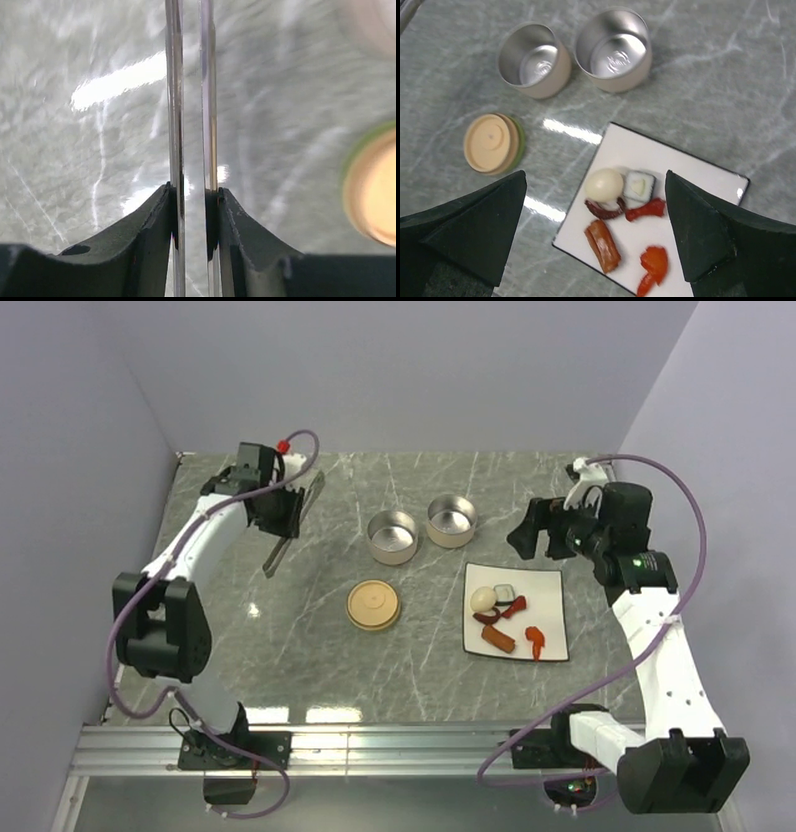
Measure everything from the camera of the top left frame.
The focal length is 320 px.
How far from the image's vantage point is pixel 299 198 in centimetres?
29.0

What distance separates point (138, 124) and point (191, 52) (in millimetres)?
75

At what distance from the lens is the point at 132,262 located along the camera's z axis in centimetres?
7.2

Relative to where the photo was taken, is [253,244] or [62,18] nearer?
[253,244]

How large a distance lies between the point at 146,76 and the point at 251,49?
0.291ft

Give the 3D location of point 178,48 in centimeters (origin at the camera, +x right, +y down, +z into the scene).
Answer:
(-1.5, -8.1, 25.7)

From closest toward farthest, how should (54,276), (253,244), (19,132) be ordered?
(54,276) < (253,244) < (19,132)

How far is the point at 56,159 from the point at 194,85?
136 millimetres

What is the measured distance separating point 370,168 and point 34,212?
0.298m

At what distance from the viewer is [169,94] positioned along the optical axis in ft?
0.871

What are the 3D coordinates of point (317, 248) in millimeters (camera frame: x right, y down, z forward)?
(118, 99, 304)

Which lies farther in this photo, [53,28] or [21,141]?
[21,141]

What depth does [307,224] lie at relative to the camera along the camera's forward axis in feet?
0.975

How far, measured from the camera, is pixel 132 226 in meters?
0.095

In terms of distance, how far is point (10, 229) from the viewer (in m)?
0.293

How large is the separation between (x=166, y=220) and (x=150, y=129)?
0.158 m

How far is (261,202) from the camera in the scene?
0.954 ft

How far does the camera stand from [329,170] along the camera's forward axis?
0.933ft

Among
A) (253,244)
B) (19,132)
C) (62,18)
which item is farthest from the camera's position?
(19,132)

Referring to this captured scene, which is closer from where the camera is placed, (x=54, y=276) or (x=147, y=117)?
(x=54, y=276)

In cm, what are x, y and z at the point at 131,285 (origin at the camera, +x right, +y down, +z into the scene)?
(-1.5, 3.1, 7.1)

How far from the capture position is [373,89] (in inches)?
10.51

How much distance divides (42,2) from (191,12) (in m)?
0.115
